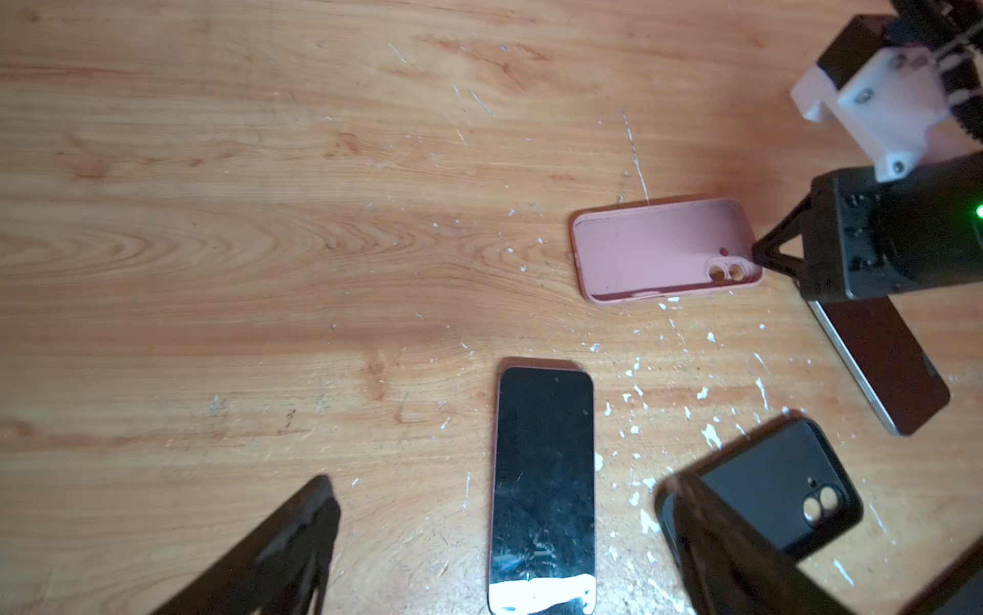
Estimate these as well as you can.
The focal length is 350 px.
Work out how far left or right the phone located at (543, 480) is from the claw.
Right by 3.3 centimetres
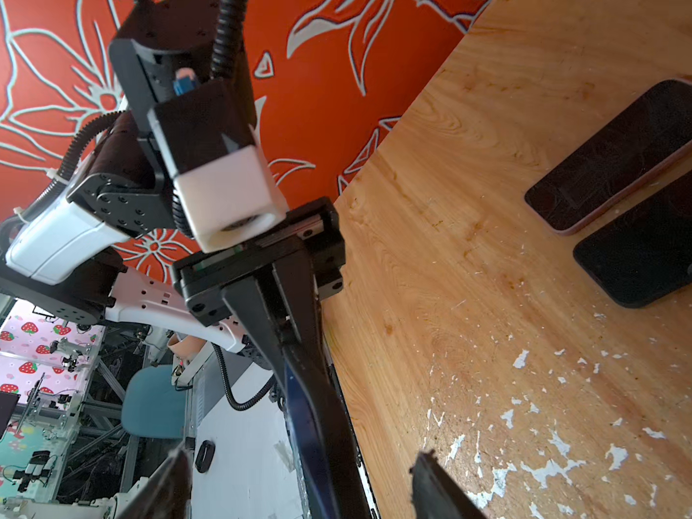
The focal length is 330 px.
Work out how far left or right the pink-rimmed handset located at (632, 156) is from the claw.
Right by 32.2 centimetres
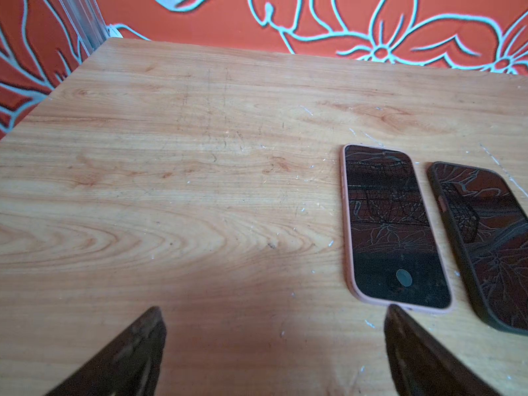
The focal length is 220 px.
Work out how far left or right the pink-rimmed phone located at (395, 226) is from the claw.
Right by 10.6 centimetres
